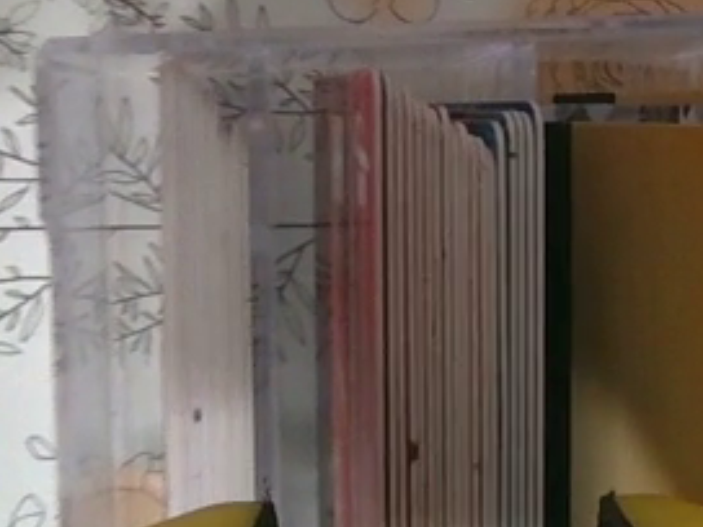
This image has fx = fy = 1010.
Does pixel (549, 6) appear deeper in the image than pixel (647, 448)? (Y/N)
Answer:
Y
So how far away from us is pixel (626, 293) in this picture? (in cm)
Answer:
About 10.1 cm
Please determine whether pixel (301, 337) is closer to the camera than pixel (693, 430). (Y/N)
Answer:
N
